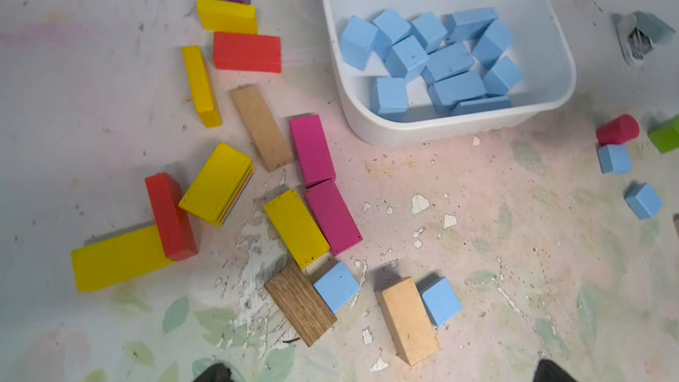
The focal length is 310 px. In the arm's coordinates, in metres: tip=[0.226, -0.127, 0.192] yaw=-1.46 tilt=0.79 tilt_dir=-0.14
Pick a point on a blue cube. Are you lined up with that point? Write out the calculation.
Blue cube: pixel (441, 301)
Spot straight below the gripper: (331, 318)
Error right in the picture ≈ 0.098 m
Error up in the picture ≈ 0.010 m
Picture right, in the arm's axes = (cos(yaw), sin(yaw)) = (cos(-1.46), sin(-1.46)) = (0.111, -0.994)
Picture up, in the arm's axes = (-sin(yaw), cos(yaw)) = (0.994, 0.111)
Move = error right × picture right + error up × picture up = 0.098 × (0.111, -0.994) + 0.010 × (0.994, 0.111) = (0.021, -0.096) m
Goal = tip + move = (0.226, -0.127) + (0.021, -0.096) = (0.247, -0.223) m
Length of the move = √(0.021² + (-0.096)²) = 0.098 m
Lined up (within 0.02 m)? 0.098 ≥ 0.02, so no
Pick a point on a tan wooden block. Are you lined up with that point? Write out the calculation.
Tan wooden block: pixel (254, 110)
Spot straight below the gripper: (331, 318)
Error right in the picture ≈ -0.077 m
Error up in the picture ≈ 0.169 m
Picture right, in the arm's axes = (cos(yaw), sin(yaw)) = (cos(-1.46), sin(-1.46)) = (0.111, -0.994)
Picture up, in the arm's axes = (-sin(yaw), cos(yaw)) = (0.994, 0.111)
Move = error right × picture right + error up × picture up = -0.077 × (0.111, -0.994) + 0.169 × (0.994, 0.111) = (0.159, 0.095) m
Goal = tip + move = (0.226, -0.127) + (0.159, 0.095) = (0.385, -0.032) m
Length of the move = √(0.159² + 0.095²) = 0.185 m
Lined up (within 0.02 m)? 0.185 ≥ 0.02, so no
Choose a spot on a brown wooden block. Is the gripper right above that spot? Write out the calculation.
Brown wooden block: pixel (291, 290)
Spot straight below the gripper: (331, 318)
Error right in the picture ≈ -0.033 m
Error up in the picture ≈ 0.021 m
Picture right, in the arm's axes = (cos(yaw), sin(yaw)) = (cos(-1.46), sin(-1.46)) = (0.111, -0.994)
Picture up, in the arm's axes = (-sin(yaw), cos(yaw)) = (0.994, 0.111)
Move = error right × picture right + error up × picture up = -0.033 × (0.111, -0.994) + 0.021 × (0.994, 0.111) = (0.017, 0.035) m
Goal = tip + move = (0.226, -0.127) + (0.017, 0.035) = (0.243, -0.092) m
Length of the move = √(0.017² + 0.035²) = 0.039 m
Lined up (within 0.02 m)? 0.039 ≥ 0.02, so no
